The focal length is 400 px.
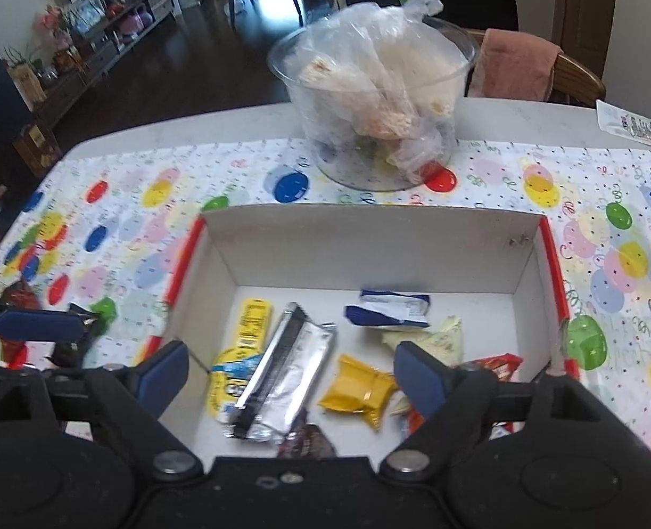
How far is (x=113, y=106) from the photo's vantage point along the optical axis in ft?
7.817

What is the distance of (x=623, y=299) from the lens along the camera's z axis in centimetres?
32.0

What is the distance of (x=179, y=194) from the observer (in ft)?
1.653

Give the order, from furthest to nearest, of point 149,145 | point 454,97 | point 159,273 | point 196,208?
1. point 149,145
2. point 196,208
3. point 159,273
4. point 454,97

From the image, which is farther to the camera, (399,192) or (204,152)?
(204,152)

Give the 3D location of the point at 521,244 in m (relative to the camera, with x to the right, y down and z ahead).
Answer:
(0.159, -0.015, 0.294)

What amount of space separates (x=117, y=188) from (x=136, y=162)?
6.1 cm

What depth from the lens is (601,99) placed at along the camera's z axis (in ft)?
1.822

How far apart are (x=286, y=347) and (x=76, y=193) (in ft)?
1.578

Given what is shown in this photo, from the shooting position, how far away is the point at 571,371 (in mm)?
198

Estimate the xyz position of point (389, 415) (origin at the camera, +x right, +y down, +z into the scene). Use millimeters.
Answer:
(53, 121, 302)

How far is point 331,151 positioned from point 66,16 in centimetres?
340.8

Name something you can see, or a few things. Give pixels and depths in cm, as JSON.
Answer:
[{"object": "pink cloth", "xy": [514, 63], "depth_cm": 62.7}, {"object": "box", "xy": [371, 244], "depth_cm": 32.4}]

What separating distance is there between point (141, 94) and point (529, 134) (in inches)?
105.98

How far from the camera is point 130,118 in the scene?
7.199 feet

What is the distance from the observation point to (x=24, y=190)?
1898mm

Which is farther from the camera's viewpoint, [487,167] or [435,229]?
[487,167]

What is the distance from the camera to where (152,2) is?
3110 mm
